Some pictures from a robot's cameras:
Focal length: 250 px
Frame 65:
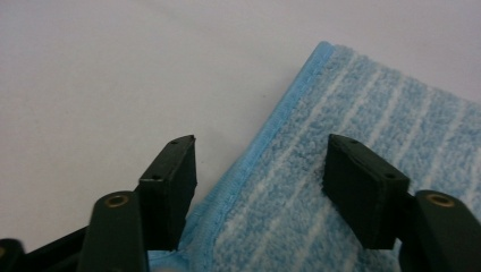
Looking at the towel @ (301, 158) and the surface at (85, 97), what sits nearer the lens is the towel @ (301, 158).
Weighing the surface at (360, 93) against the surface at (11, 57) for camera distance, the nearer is the surface at (360, 93).
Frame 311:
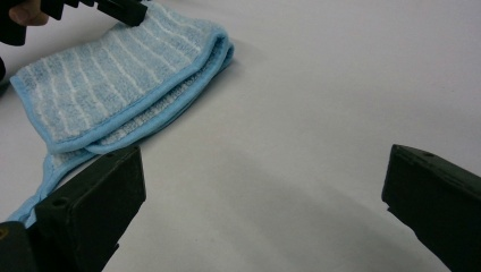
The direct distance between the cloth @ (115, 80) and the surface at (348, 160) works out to 185 mm.
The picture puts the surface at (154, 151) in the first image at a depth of 128 mm.
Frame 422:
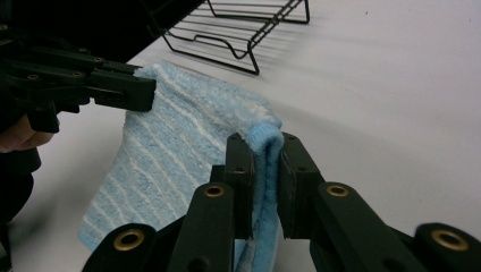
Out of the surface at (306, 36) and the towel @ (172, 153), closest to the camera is the towel @ (172, 153).
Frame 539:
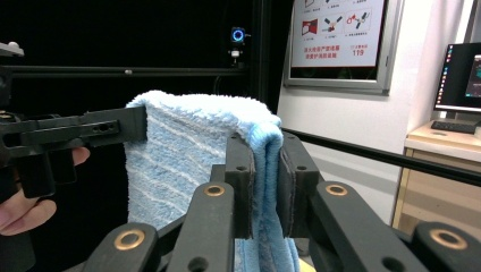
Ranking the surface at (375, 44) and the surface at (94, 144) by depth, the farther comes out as the surface at (375, 44).
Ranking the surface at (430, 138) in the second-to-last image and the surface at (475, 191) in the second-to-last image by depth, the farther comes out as the surface at (430, 138) in the second-to-last image.
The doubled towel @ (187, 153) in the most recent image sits 164 mm from the camera.
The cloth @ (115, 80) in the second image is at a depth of 200 mm.
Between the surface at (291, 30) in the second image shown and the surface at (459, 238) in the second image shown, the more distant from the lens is the surface at (291, 30) in the second image shown.
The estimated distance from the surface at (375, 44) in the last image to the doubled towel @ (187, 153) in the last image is 1281 mm.
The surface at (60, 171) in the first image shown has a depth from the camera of 123 mm.
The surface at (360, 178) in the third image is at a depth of 175 mm.
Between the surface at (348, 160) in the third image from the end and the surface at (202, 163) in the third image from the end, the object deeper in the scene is the surface at (202, 163) in the third image from the end.
